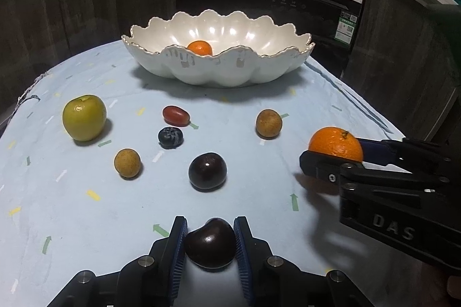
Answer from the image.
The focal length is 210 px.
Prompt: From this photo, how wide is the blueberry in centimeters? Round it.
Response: 2 cm

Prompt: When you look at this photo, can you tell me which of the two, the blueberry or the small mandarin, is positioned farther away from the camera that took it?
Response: The small mandarin

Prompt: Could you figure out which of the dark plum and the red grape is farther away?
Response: The red grape

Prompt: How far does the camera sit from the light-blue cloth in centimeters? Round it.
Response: 14 cm

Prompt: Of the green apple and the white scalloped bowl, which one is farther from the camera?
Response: The white scalloped bowl

